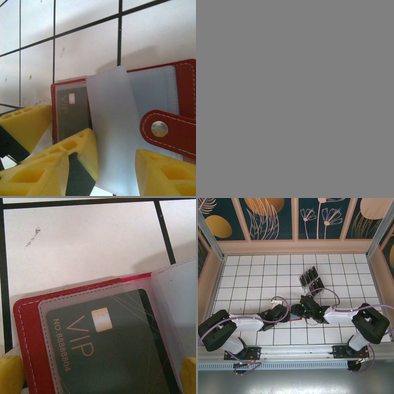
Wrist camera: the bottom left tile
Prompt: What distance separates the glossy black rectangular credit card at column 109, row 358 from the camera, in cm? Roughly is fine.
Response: About 9 cm.

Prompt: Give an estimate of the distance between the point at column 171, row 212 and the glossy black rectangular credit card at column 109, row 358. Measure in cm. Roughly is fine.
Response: Somewhere around 10 cm.

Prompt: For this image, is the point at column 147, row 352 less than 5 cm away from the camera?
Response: nope

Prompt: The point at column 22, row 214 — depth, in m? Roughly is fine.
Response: Approximately 0.11 m.

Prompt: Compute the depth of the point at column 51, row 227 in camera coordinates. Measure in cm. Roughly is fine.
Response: The depth is 12 cm.

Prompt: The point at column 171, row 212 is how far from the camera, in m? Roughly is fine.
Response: 0.13 m or so.

